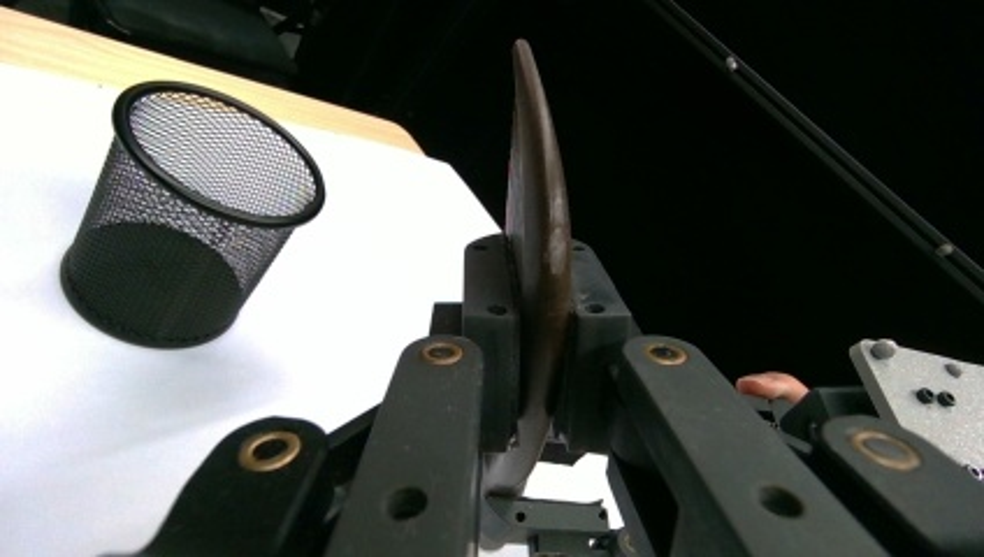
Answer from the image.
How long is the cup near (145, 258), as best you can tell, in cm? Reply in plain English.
A ruler laid along the cup near (145, 258) would read about 12.8 centimeters.
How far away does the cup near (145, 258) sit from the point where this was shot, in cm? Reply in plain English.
The distance from the camera to the cup near (145, 258) is 21.3 centimeters.
